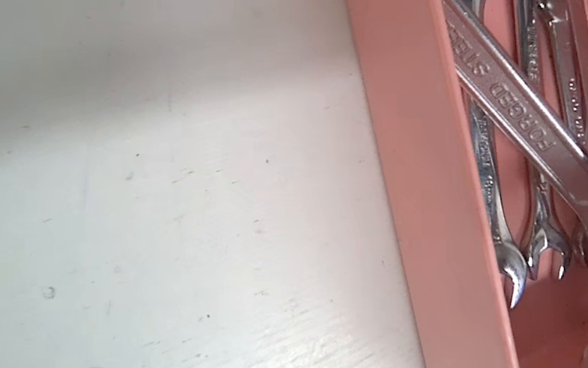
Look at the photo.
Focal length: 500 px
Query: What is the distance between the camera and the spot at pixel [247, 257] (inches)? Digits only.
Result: 8.6
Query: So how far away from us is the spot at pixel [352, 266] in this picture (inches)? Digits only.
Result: 9.0
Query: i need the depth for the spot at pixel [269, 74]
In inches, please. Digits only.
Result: 8.3
